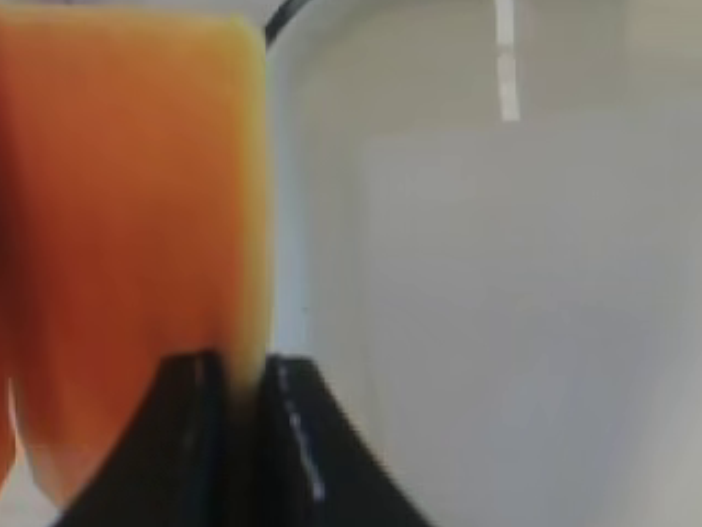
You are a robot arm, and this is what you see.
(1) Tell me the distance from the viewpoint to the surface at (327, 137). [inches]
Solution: Roughly 7.6 inches from the viewpoint.
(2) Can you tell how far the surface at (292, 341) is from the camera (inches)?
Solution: Somewhere near 8.1 inches.
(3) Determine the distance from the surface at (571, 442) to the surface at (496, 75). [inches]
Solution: They're about 2.9 inches apart.
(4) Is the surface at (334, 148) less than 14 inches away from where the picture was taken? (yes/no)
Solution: Yes
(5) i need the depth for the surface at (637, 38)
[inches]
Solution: Approximately 7.6 inches.
